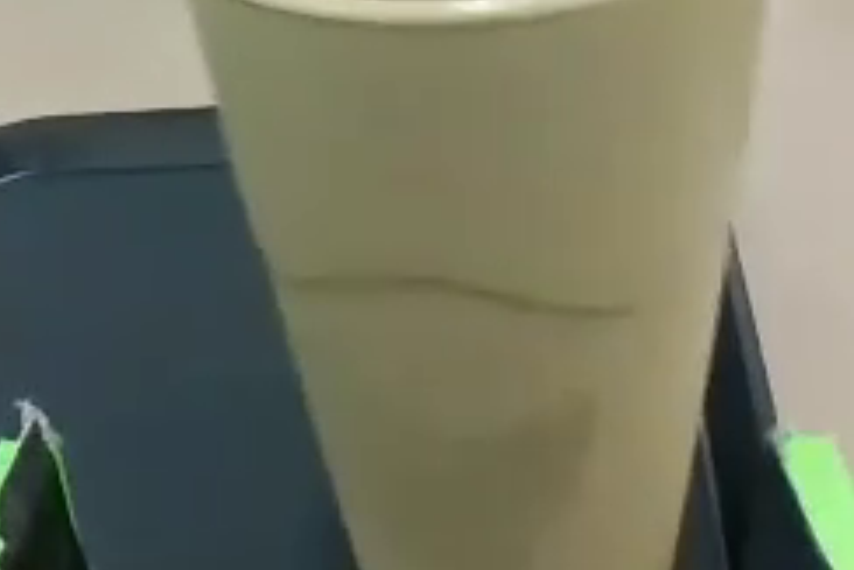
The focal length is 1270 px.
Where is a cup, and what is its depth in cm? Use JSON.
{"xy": [481, 253], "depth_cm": 16.1}
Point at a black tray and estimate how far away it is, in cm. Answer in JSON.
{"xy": [71, 291], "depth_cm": 34.9}
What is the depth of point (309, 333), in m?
0.188
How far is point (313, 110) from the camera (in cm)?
15.4
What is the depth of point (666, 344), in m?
0.183
